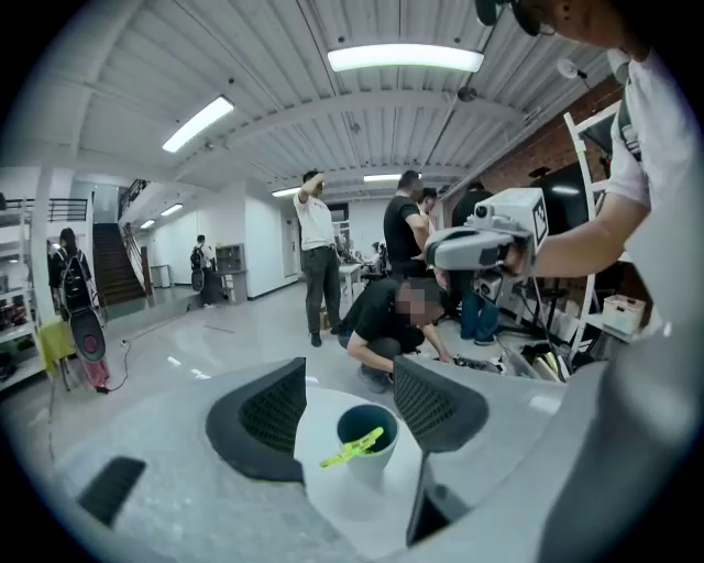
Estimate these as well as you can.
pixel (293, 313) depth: 2.75 meters
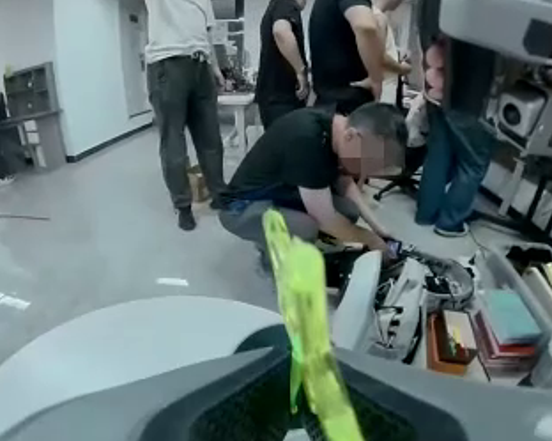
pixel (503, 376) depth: 0.81 meters
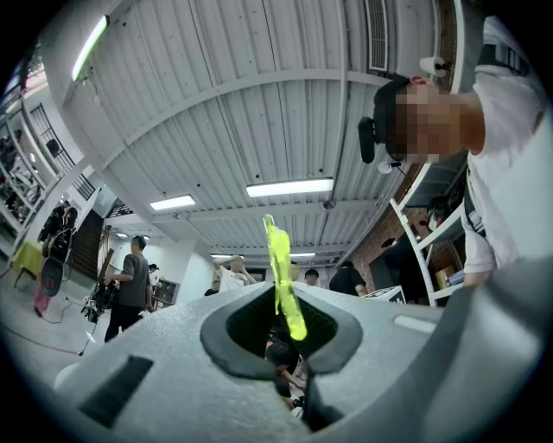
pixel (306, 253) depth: 3.78 meters
